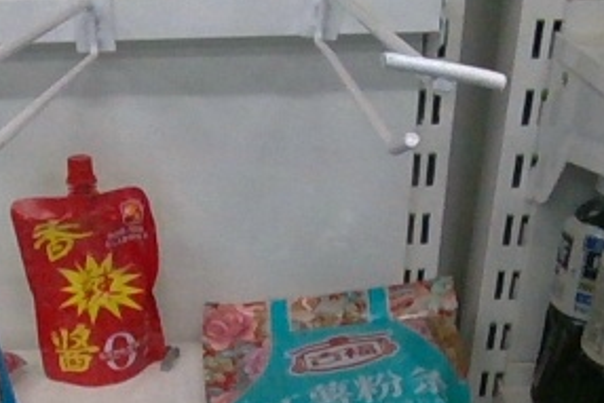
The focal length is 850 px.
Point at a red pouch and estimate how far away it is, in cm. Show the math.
Pixel: (89, 241)
Edge pixels: (30, 283), (158, 255)
Apparent size = sqrt((158 - 30)^2 + (283 - 255)^2) = 131 px
True size: about 9.4 cm
Depth = focal length * true size / apparent size = 850 * 9.4 / 131 = 61.0 cm
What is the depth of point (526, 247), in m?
0.681
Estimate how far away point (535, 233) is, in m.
0.674
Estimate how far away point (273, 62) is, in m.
0.597
